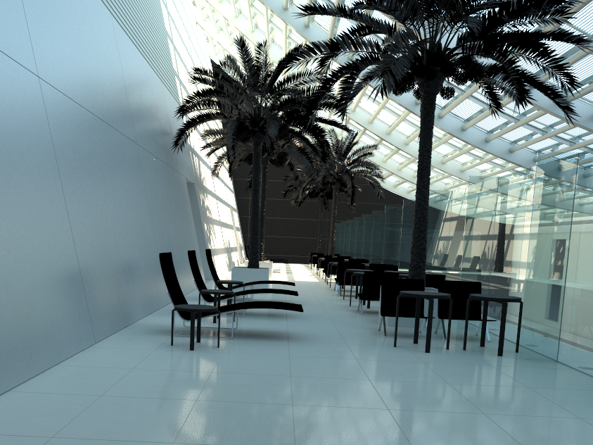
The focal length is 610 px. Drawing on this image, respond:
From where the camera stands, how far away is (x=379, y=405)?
17.1 ft

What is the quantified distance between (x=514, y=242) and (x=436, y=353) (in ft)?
8.85

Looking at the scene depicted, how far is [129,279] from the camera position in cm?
980

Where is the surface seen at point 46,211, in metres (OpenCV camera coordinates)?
(-2.80, -0.12, 6.87)

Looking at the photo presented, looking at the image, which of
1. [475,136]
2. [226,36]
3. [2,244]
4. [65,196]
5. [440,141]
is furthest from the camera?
[226,36]

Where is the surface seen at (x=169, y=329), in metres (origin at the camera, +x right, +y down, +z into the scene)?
(-1.91, 1.59, 8.99)

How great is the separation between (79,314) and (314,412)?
3.61 metres

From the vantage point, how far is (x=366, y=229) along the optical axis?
25012 mm

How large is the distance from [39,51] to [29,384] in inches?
173

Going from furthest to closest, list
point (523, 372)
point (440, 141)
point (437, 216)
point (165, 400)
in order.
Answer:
1. point (440, 141)
2. point (437, 216)
3. point (523, 372)
4. point (165, 400)

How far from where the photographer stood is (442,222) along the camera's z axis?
13.7 meters

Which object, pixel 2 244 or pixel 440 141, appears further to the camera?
pixel 440 141

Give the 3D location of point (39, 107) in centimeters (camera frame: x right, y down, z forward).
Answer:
(-302, -134, 741)

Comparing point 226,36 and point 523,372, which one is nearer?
point 523,372

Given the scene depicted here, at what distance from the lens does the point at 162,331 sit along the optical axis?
8826mm

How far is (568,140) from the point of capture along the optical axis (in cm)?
2021

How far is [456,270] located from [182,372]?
808cm

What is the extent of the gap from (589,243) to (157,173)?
967cm

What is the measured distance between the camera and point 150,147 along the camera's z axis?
46.3 ft

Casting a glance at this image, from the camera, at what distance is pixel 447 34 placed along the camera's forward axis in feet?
56.0

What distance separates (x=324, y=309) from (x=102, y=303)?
19.3 ft

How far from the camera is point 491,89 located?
1284 centimetres

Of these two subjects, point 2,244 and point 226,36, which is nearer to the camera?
point 2,244
